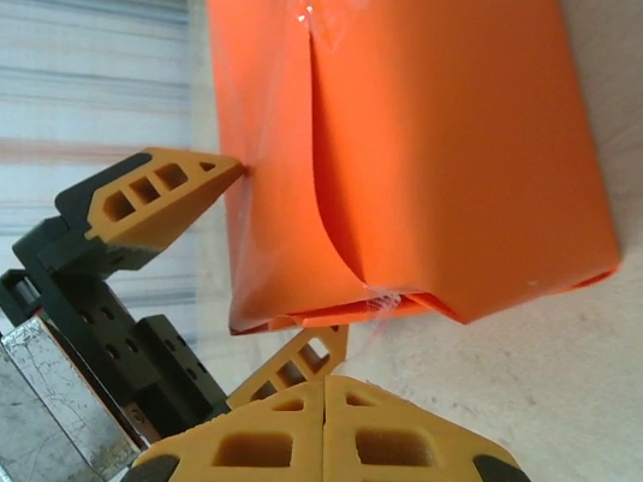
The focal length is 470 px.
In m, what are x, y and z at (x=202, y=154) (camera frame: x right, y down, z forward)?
(-0.049, -0.036, 0.195)

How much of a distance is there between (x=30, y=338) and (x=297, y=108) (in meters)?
0.085

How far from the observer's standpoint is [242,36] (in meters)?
0.186

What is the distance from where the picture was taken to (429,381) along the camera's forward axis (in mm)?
203

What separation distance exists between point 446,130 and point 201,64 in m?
0.617

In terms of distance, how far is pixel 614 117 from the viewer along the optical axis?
0.409ft

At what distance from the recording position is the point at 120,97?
2.369 ft

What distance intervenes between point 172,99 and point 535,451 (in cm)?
73.5

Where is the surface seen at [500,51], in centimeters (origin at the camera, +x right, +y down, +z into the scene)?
(4.3, -4.5, 11.0)

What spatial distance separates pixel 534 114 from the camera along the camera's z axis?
114 millimetres

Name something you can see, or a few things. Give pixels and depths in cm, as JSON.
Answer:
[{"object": "parcel", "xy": [424, 125], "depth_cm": 9.7}]

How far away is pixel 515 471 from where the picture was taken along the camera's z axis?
61 mm

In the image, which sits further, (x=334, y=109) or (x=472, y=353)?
(x=472, y=353)

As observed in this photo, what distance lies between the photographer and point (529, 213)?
4.23 inches

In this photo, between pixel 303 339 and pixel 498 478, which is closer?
pixel 498 478

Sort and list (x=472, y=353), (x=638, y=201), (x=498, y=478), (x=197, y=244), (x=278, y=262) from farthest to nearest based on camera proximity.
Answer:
(x=197, y=244) > (x=472, y=353) > (x=278, y=262) > (x=638, y=201) > (x=498, y=478)

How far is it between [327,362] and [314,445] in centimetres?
11.4

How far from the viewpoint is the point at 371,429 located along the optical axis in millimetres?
72
